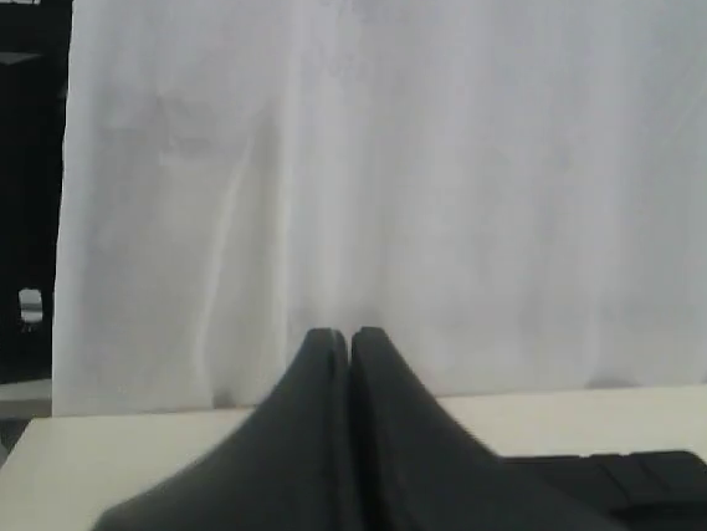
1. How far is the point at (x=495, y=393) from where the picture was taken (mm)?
~791 mm
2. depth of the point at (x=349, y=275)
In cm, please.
~71.5 cm
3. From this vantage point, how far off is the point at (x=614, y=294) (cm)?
~78.4 cm
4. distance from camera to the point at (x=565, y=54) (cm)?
~70.3 cm
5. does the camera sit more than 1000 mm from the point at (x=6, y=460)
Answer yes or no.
no
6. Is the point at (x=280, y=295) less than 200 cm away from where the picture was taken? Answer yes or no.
yes
